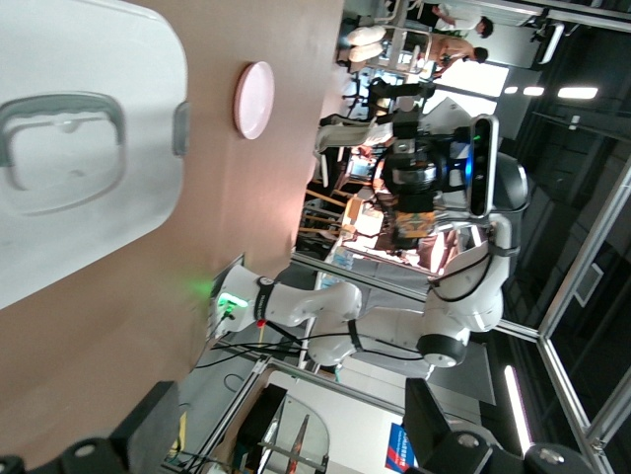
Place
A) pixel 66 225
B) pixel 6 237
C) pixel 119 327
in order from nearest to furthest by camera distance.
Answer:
1. pixel 6 237
2. pixel 66 225
3. pixel 119 327

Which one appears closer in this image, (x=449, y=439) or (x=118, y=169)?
(x=449, y=439)

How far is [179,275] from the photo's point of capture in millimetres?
872

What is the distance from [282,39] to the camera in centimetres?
103.1

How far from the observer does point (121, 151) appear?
38.5 centimetres

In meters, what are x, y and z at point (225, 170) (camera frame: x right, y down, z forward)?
(-0.229, -0.174, 0.937)

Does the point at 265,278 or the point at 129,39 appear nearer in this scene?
the point at 129,39

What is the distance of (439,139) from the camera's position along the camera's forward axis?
487mm

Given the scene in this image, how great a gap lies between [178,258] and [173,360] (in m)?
0.299

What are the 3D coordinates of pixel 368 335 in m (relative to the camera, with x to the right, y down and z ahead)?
(0.118, 0.224, 0.910)

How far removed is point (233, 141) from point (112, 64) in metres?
0.599

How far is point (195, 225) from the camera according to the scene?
0.876m

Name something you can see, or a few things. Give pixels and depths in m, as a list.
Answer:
- switch (415, 223): 0.494 m
- box (89, 149): 0.346 m

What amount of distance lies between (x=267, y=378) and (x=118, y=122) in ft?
6.385

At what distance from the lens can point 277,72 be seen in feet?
3.475

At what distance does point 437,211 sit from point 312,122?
115.0 centimetres

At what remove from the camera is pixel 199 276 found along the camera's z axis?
969 mm

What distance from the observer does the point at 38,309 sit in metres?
0.525
